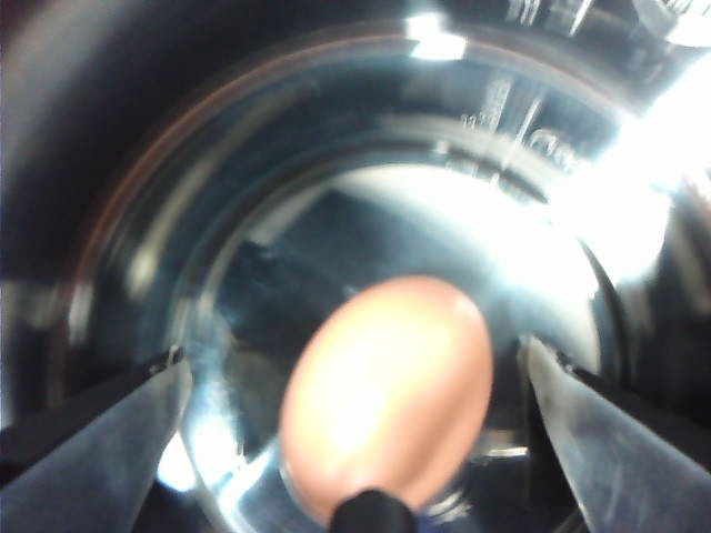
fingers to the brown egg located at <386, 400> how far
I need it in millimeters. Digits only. 37
